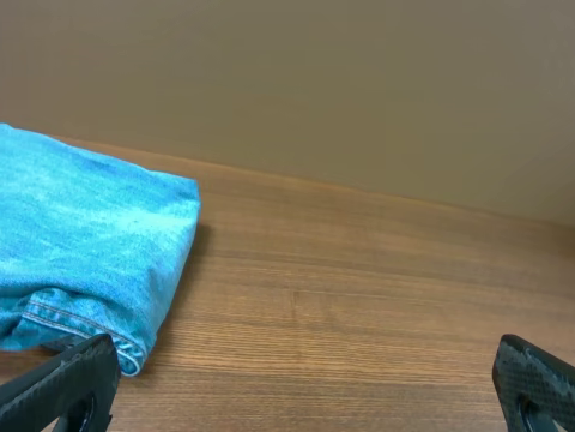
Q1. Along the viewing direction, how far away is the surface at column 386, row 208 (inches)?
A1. 23.7 inches

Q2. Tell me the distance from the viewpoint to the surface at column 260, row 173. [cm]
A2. 60.9 centimeters

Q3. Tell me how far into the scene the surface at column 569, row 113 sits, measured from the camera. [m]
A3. 0.596 meters

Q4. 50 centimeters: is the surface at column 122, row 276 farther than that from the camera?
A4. no

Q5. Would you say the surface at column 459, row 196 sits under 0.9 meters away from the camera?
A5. yes

